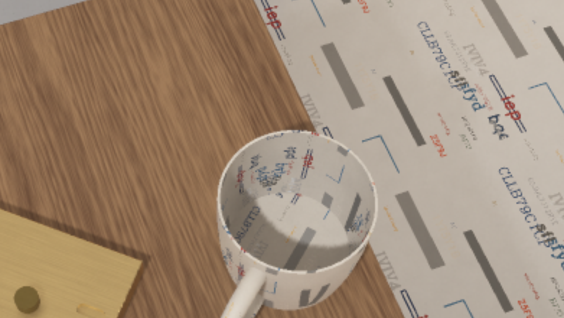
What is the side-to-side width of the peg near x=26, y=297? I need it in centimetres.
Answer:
1.3 centimeters
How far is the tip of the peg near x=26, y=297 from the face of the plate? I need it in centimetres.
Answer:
0.7 centimeters
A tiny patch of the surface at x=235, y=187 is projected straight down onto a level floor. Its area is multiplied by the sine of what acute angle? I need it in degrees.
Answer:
4°
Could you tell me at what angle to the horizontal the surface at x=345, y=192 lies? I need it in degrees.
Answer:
85°
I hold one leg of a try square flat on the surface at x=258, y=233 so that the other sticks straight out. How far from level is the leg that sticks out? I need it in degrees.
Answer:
90°
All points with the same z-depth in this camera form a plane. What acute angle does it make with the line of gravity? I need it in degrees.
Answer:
60°
